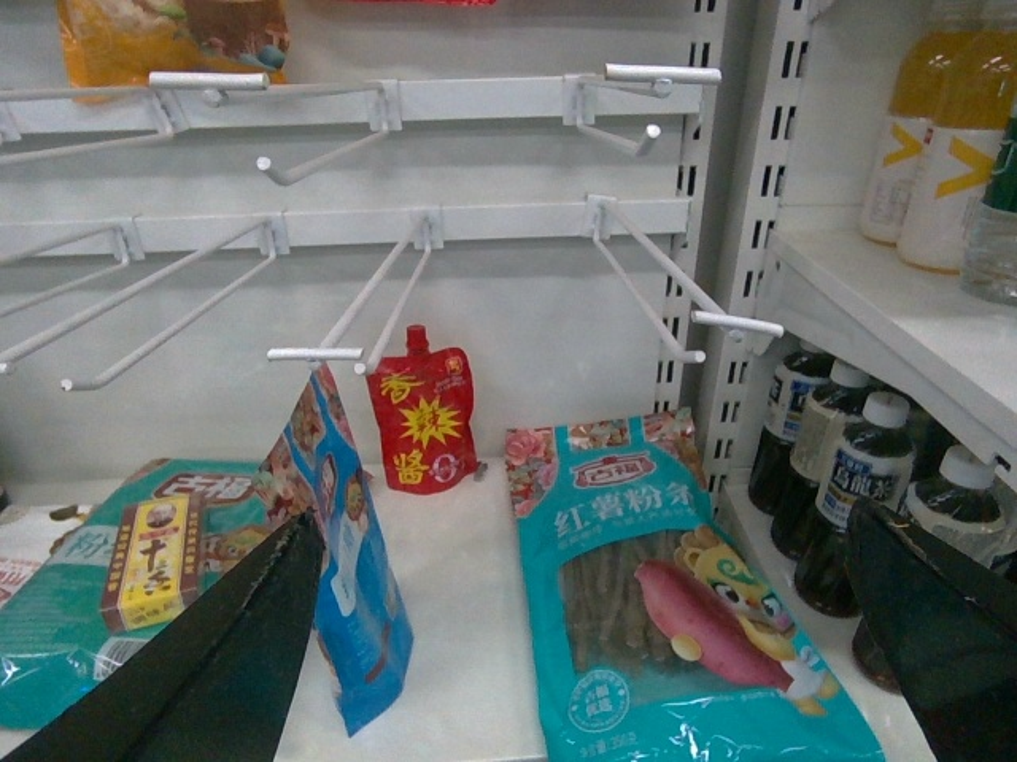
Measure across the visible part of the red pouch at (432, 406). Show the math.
Physical size: about 9.3 cm
Edges: (376, 418), (472, 399)
Size in pixels = sqrt((472 - 376)^2 + (418 - 399)^2) = 98 px
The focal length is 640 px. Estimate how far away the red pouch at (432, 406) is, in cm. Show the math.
Depth = focal length * physical size / size in pixels = 640 * 9.3 / 98 = 60.7 cm
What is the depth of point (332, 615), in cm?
36.8
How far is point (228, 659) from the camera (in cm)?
7.2
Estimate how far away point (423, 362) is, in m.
0.585
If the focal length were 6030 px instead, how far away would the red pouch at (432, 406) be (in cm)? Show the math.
Depth = focal length * physical size / size in pixels = 6030 * 9.3 / 98 = 572.2 cm
